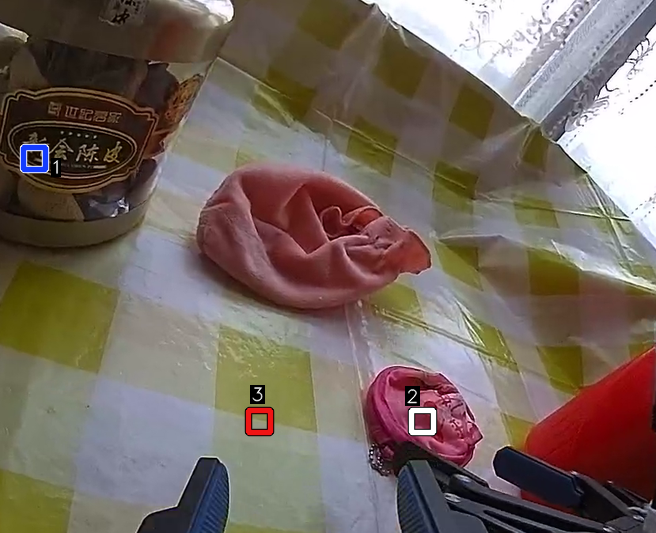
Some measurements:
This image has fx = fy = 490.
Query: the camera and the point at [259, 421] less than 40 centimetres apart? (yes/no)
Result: yes
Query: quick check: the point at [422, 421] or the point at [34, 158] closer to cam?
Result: the point at [34, 158]
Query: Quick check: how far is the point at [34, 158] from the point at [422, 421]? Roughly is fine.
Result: 24 centimetres
